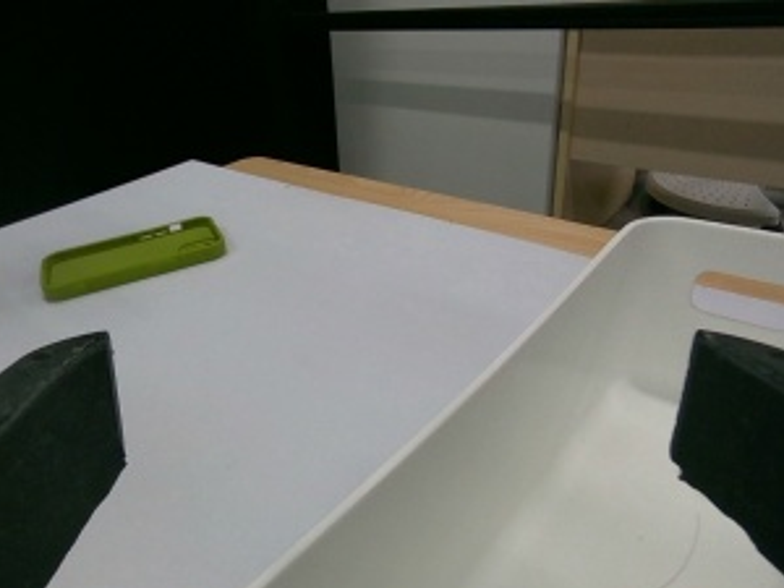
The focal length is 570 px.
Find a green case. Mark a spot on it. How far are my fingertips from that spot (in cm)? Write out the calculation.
Where the fingertips would meet: pixel (388, 356), depth ≈ 11.2 cm
Green case: pixel (139, 254), depth ≈ 50.4 cm
Forward = object depth - fingertip depth = 50.4 - 11.2 = 39.2 cm
Right of the fingertips ≈ -18.9 cm
Down from the fingertips ≈ -6.2 cm
Distance = √(forward² + right² + down²) = √(39.2² + (-18.9)² + (-6.2)²) = 44.0 cm
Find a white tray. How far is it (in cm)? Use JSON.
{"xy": [526, 521], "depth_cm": 23.3}
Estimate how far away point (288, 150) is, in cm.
153.8
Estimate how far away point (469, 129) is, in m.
1.575
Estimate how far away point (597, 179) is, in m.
1.666
